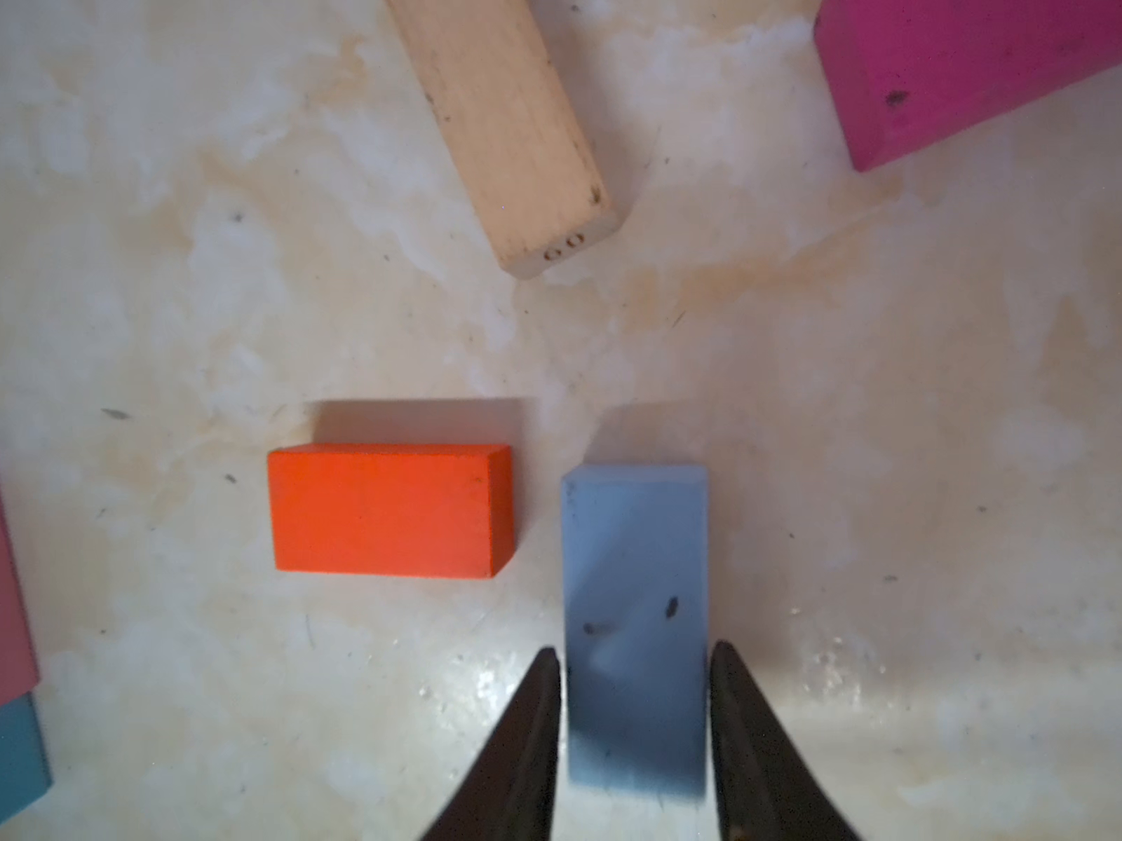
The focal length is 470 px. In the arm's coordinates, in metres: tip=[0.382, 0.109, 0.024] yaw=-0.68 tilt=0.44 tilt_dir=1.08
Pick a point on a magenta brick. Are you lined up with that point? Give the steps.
Magenta brick: pixel (967, 73)
Going straight down, the gripper lands at: (628, 682)
Offset right in the picture ≈ 0.057 m
Offset up in the picture ≈ 0.105 m
Picture right, in the arm's axes = (cos(yaw), sin(yaw)) = (cos(-0.68), sin(-0.68)) = (0.778, -0.629)
Picture up, in the arm's axes = (-sin(yaw), cos(yaw)) = (0.629, 0.778)
Move = offset right · picture right + offset up · picture up = 0.057 · (0.778, -0.629) + 0.105 · (0.629, 0.778) = (0.110, 0.046) m
New position = tip + move = (0.382, 0.109) + (0.110, 0.046) = (0.492, 0.155) m
Length of the move = √(0.110² + 0.046²) = 0.119 m
Lined up (within 0.02 m)? 0.119 ≥ 0.02, so no
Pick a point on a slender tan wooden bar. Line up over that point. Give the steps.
Slender tan wooden bar: pixel (510, 132)
Going straight down, the gripper lands at: (628, 682)
Offset right in the picture ≈ -0.023 m
Offset up in the picture ≈ 0.100 m
Picture right, in the arm's axes = (cos(yaw), sin(yaw)) = (cos(-0.68), sin(-0.68)) = (0.778, -0.629)
Picture up, in the arm's axes = (-sin(yaw), cos(yaw)) = (0.629, 0.778)
Move = offset right · picture right + offset up · picture up = -0.023 · (0.778, -0.629) + 0.100 · (0.629, 0.778) = (0.045, 0.092) m
New position = tip + move = (0.382, 0.109) + (0.045, 0.092) = (0.427, 0.201) m
Length of the move = √(0.045² + 0.092²) = 0.102 m
Lined up before the move (within 0.02 m)? 0.102 ≥ 0.02, so no
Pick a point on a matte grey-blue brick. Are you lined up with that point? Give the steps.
Matte grey-blue brick: pixel (634, 552)
Going straight down, the gripper lands at: (628, 682)
Offset right in the picture ≈ 0.001 m
Offset up in the picture ≈ 0.025 m
Picture right, in the arm's axes = (cos(yaw), sin(yaw)) = (cos(-0.68), sin(-0.68)) = (0.778, -0.629)
Picture up, in the arm's axes = (-sin(yaw), cos(yaw)) = (0.629, 0.778)
Move = offset right · picture right + offset up · picture up = 0.001 · (0.778, -0.629) + 0.025 · (0.629, 0.778) = (0.017, 0.019) m
New position = tip + move = (0.382, 0.109) + (0.017, 0.019) = (0.399, 0.128) m
Length of the move = √(0.017² + 0.019²) = 0.025 m
Lined up (within 0.02 m)? 0.025 ≥ 0.02, so no
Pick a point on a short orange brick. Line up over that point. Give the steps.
Short orange brick: pixel (390, 509)
Going straight down, the gripper lands at: (628, 682)
Offset right in the picture ≈ -0.051 m
Offset up in the picture ≈ 0.031 m
Picture right, in the arm's axes = (cos(yaw), sin(yaw)) = (cos(-0.68), sin(-0.68)) = (0.778, -0.629)
Picture up, in the arm's axes = (-sin(yaw), cos(yaw)) = (0.629, 0.778)
Move = offset right · picture right + offset up · picture up = -0.051 · (0.778, -0.629) + 0.031 · (0.629, 0.778) = (-0.020, 0.056) m
New position = tip + move = (0.382, 0.109) + (-0.020, 0.056) = (0.362, 0.165) m
Length of the move = √((-0.020)² + 0.056²) = 0.059 m
Lined up before the move (within 0.02 m)? 0.059 ≥ 0.02, so no
